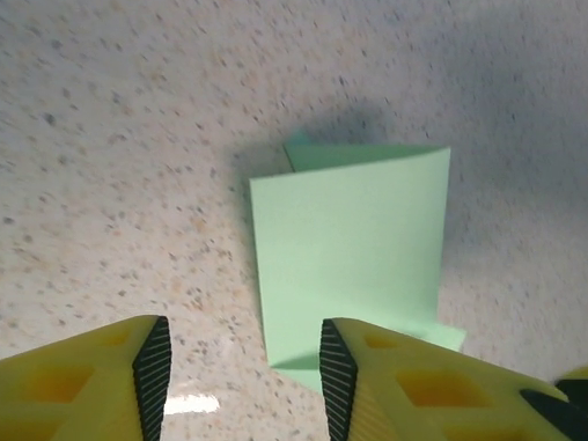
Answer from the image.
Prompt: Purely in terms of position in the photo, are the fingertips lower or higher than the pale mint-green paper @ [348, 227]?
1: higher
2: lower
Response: 2

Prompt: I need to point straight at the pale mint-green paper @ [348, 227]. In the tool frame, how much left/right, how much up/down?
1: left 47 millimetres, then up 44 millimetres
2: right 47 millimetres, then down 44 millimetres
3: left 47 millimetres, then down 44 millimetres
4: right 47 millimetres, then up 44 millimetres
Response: 2

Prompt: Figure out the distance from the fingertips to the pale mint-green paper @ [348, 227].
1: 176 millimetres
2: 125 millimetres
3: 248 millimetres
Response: 2

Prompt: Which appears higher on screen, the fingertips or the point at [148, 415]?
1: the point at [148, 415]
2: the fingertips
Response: 2

